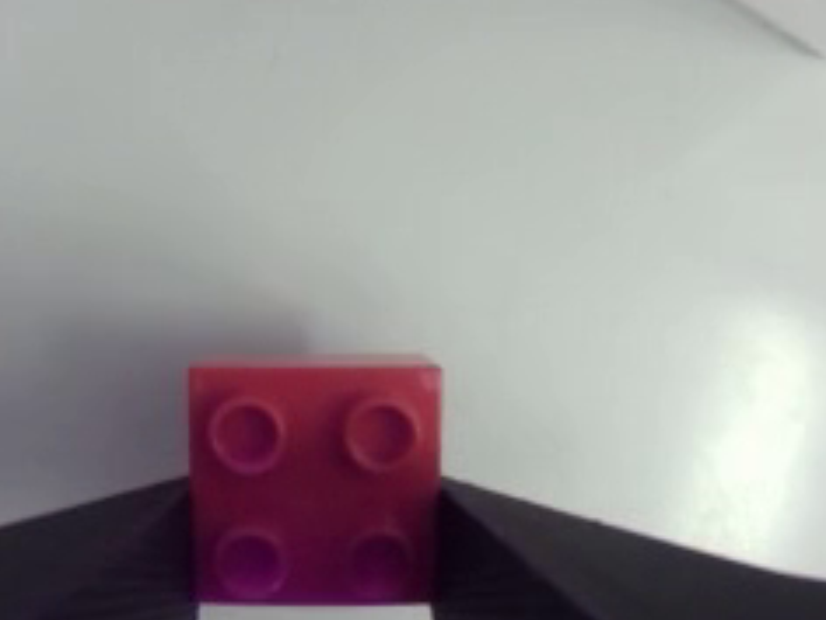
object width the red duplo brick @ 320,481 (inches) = 1.2
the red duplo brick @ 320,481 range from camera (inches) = 3.8
